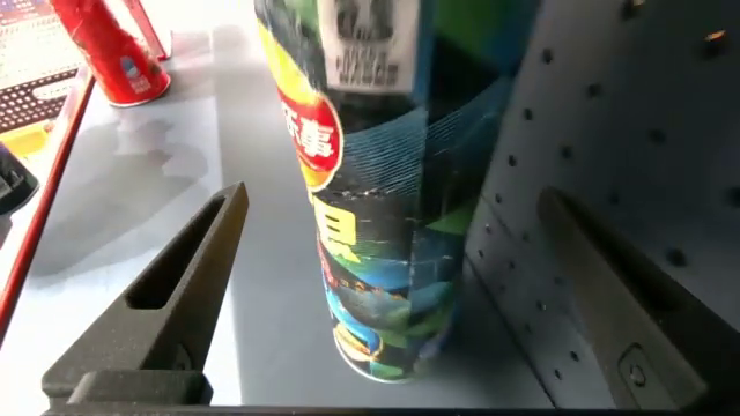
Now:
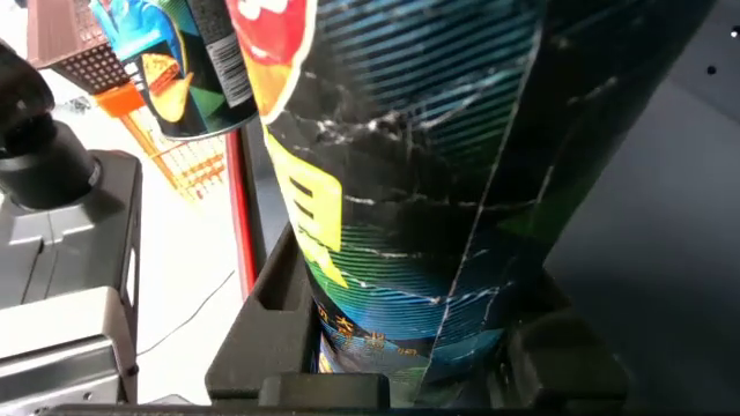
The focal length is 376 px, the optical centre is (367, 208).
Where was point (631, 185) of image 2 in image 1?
hidden
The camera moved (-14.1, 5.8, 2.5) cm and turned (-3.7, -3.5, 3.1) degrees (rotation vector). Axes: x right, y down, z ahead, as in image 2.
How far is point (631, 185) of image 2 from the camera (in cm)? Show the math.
In image 1: hidden, so can't triangulate
Depth by eye ≈ 22.1 cm
